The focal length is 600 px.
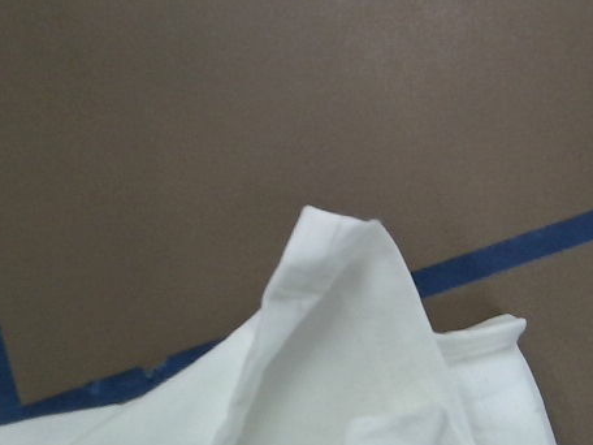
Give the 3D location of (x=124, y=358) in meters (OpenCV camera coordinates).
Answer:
(-0.058, 0.046, 0.208)

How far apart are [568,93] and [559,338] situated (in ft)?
0.282

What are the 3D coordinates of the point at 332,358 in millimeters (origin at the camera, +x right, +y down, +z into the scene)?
(11, 43, 189)

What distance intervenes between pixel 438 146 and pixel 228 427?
116 millimetres

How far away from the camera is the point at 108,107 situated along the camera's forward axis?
220 mm

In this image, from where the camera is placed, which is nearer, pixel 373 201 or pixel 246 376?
pixel 246 376

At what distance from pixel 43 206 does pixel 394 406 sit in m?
0.139

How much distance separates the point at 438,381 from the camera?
18.5cm

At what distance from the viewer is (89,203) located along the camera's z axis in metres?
0.216

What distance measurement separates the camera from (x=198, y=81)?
219 mm

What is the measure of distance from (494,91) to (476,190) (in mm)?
36

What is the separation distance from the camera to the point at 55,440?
201 millimetres

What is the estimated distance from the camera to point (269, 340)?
18.7 centimetres

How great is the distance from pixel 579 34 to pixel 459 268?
0.312 feet

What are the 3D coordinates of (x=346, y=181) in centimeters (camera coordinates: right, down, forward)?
(1.8, -1.4, 20.9)

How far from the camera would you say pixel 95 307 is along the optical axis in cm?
21.1

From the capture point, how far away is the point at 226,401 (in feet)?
0.613

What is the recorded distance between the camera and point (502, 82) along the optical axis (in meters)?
0.210

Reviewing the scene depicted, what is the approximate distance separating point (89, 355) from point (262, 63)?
11.8 centimetres

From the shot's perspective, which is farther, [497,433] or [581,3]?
[581,3]

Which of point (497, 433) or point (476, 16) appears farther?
point (476, 16)
